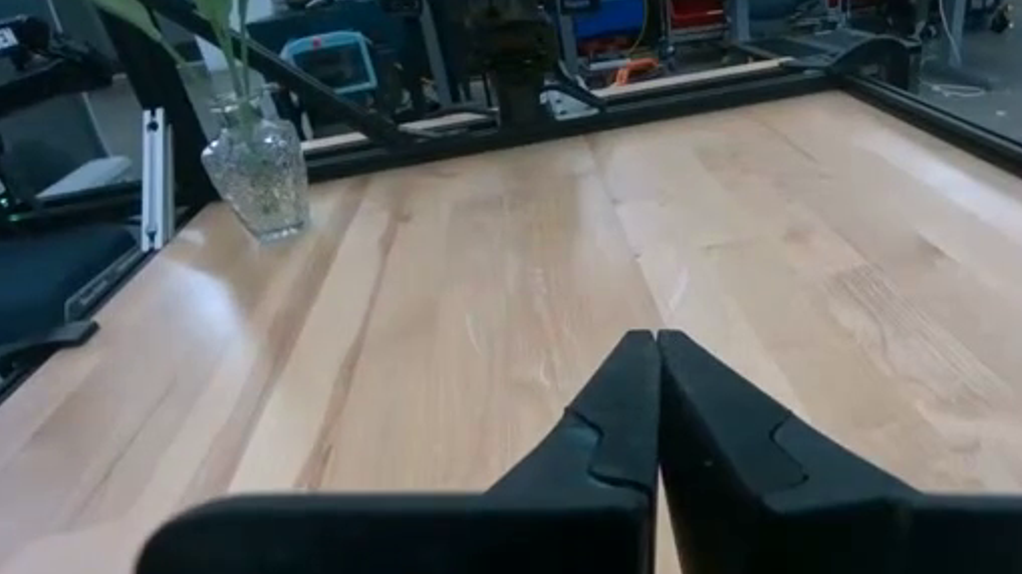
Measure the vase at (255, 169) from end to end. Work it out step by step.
Real size ≈ 12.4 cm
Endpoints: (238, 101), (273, 239)
Size in the image = sqrt((273 - 238)^2 + (239 - 101)^2) = 142 px
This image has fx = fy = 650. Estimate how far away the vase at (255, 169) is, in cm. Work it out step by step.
Distance = focal length * real size / size in the image = 650 * 12.4 / 142 = 56.8 cm
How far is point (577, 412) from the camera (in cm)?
7.4
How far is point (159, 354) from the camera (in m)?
0.44
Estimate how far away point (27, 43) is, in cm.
80.6
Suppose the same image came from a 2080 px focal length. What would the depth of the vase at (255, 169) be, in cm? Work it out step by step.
Distance = focal length * real size / size in the image = 2080 * 12.4 / 142 = 181.6 cm
